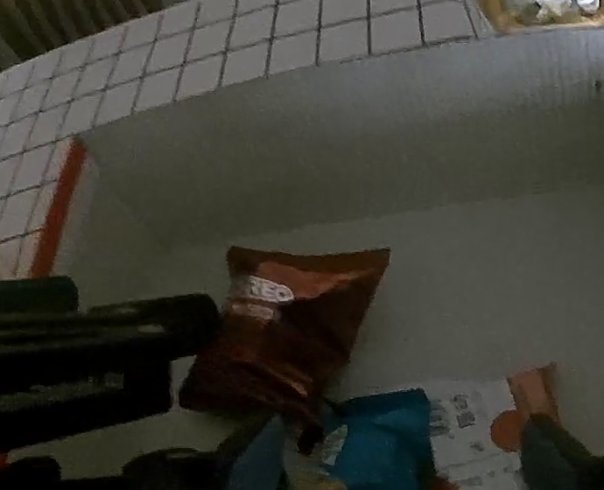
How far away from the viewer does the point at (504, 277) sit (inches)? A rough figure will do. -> 12 in
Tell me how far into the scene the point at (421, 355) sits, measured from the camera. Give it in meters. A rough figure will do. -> 0.30 m
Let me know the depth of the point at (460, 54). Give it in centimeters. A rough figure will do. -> 26 cm
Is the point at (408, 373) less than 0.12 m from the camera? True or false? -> false
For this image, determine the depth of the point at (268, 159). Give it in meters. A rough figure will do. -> 0.32 m
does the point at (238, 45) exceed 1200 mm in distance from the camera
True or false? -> false
